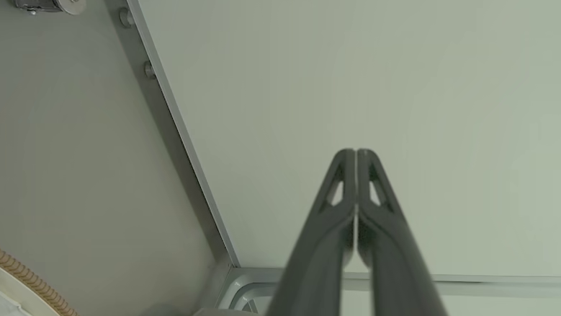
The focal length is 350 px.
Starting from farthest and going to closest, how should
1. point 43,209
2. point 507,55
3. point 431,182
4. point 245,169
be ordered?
1. point 245,169
2. point 431,182
3. point 43,209
4. point 507,55

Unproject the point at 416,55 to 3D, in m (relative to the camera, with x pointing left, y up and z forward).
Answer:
(-0.221, 0.168, 0.539)

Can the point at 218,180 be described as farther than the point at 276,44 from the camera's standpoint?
Yes

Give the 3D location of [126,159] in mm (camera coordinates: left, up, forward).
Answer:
(284, -2, 717)

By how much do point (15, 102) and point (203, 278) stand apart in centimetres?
59.2

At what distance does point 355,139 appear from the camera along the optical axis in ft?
2.16

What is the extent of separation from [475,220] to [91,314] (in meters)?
0.73

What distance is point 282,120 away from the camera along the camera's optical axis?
68.2 cm

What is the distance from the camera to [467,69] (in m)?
0.53

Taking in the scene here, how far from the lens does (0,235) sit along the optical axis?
0.51 m

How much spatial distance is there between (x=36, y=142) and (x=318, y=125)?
43.3 cm

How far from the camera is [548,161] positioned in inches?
22.27

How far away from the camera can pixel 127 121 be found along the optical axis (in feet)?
2.36

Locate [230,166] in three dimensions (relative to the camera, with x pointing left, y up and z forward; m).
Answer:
(0.102, -0.017, 0.782)

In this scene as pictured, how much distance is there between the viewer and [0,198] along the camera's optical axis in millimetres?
511

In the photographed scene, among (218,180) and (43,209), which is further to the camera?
(218,180)

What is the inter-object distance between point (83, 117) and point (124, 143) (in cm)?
9.7

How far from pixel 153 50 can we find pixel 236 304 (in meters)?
0.66

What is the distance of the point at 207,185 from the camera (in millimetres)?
828

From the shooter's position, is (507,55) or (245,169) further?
(245,169)

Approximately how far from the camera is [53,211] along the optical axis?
0.58 meters

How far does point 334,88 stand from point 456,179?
0.30 meters

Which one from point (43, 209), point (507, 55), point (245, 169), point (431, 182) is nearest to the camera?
point (507, 55)
